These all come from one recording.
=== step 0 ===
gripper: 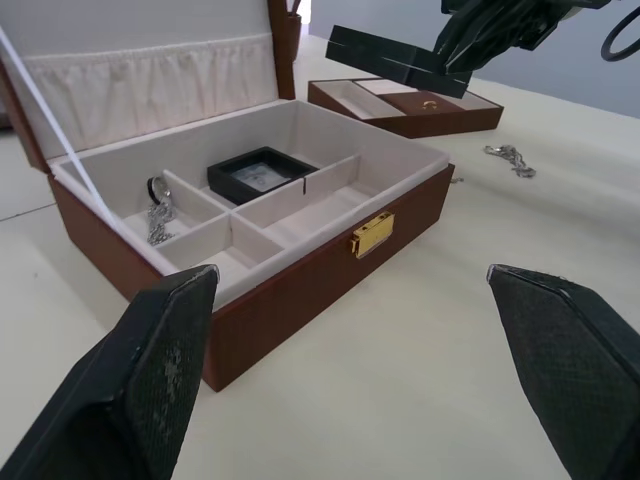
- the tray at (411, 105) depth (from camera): 49 cm.
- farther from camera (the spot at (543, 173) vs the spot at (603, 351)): The spot at (543, 173).
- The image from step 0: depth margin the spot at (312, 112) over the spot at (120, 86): 9 cm.
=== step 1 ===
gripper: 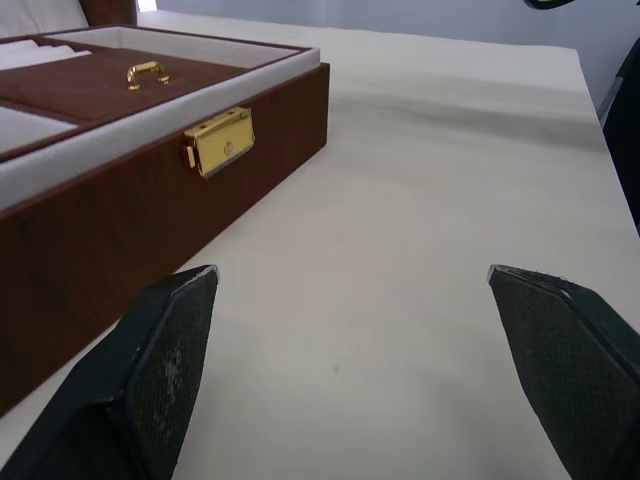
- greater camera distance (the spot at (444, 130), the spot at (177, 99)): The spot at (444, 130).
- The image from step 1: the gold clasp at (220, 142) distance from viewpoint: 15 cm.
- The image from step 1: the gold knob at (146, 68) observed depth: 15 cm.
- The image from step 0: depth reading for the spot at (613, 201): 38 cm.
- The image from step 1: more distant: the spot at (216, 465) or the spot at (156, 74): The spot at (156, 74).
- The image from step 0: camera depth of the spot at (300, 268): 20 cm.
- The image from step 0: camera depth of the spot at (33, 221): 29 cm.
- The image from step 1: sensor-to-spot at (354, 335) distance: 13 cm.
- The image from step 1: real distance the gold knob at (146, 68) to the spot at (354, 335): 13 cm.
